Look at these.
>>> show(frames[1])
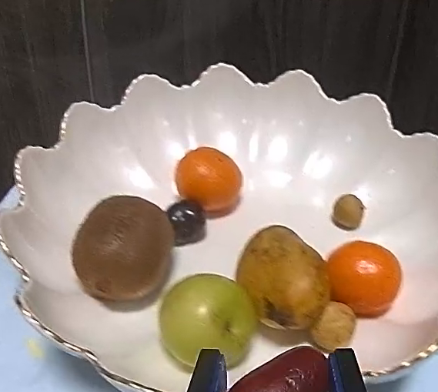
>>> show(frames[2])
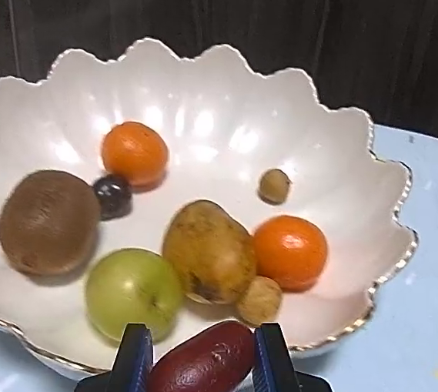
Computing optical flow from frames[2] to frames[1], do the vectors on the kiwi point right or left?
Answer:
right
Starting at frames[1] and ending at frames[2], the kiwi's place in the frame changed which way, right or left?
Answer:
left
